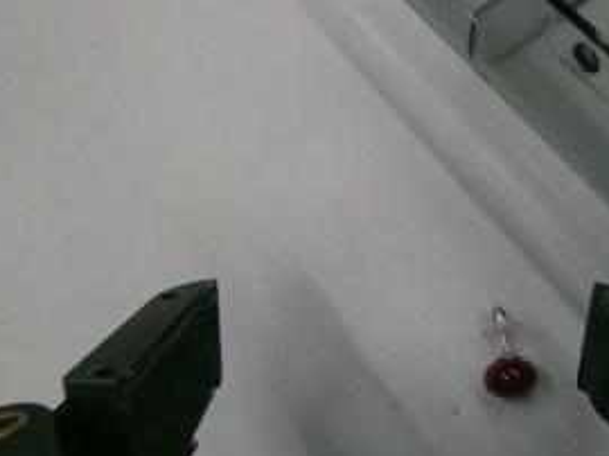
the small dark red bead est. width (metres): 0.011
